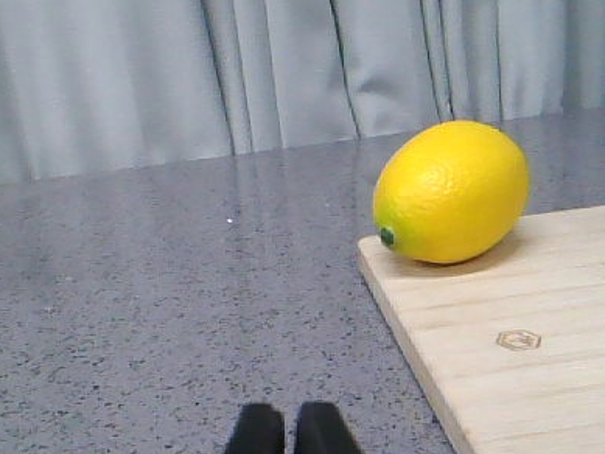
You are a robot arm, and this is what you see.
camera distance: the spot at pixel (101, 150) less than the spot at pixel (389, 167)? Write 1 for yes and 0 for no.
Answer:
0
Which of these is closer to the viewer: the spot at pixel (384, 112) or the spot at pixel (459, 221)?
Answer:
The spot at pixel (459, 221)
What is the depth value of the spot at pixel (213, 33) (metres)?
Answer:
About 0.722 meters
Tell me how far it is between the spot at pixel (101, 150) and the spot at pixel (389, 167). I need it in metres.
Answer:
About 0.429 meters
